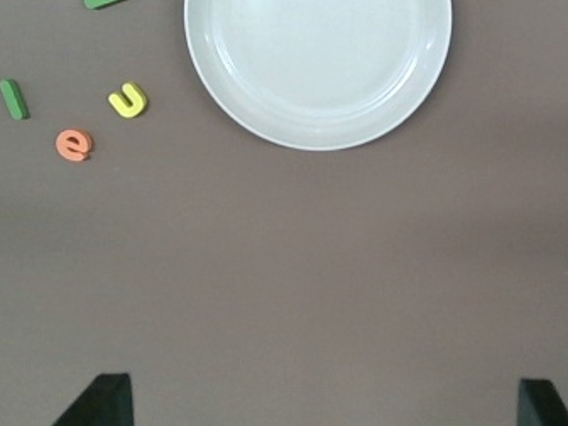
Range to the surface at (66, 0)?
0.520 m

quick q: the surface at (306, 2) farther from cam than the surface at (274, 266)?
No

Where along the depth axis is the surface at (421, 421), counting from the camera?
0.619 m

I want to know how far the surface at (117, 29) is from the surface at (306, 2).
0.150 m

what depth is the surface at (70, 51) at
0.534 m

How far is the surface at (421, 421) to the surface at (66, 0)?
0.477 m

